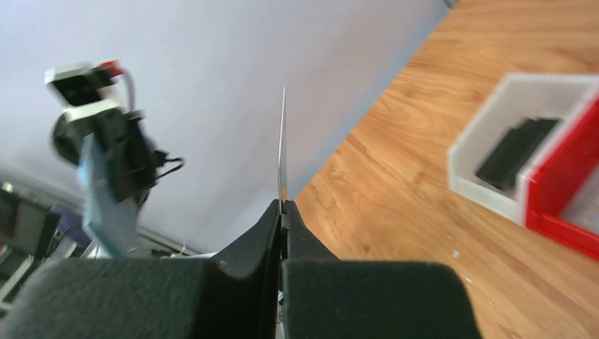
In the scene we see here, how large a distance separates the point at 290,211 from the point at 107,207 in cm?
23.6

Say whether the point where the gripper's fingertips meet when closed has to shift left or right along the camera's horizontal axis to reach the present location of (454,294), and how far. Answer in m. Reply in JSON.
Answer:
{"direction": "right", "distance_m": 0.023}

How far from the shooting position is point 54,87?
0.33 metres

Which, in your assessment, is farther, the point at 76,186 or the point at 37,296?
the point at 76,186

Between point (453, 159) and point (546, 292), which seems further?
point (453, 159)

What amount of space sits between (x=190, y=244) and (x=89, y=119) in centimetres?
66.2

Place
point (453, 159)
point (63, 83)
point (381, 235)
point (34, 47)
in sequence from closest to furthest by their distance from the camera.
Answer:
point (63, 83) < point (453, 159) < point (381, 235) < point (34, 47)

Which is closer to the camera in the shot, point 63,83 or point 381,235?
point 63,83

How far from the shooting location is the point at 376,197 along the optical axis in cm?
62.7

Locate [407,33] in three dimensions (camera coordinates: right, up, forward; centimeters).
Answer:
(30.0, 36.2, 81.5)

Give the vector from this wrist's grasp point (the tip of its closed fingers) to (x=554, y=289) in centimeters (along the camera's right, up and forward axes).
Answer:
(28.8, -11.4, 18.0)

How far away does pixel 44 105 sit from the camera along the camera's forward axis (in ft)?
2.26

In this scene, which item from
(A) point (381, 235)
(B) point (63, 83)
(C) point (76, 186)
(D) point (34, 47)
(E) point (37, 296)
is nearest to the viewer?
(E) point (37, 296)

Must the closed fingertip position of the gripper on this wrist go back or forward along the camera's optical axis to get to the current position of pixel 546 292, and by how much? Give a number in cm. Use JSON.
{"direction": "forward", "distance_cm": 18.4}

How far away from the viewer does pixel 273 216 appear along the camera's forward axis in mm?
119

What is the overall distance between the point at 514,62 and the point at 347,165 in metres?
0.40

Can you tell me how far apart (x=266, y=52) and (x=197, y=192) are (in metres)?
0.43

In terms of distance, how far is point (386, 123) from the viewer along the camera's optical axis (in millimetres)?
737

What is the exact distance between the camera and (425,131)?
0.62 metres

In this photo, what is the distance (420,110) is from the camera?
26.02 inches

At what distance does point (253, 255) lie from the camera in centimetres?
8.0

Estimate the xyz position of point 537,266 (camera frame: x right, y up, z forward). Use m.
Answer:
(0.281, -0.116, 0.352)

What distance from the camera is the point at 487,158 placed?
450 millimetres

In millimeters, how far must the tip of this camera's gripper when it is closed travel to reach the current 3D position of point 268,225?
42

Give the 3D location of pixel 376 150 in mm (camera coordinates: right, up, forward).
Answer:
(187, 40, 714)

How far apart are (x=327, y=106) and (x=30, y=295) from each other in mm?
844

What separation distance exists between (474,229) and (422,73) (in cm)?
43.2
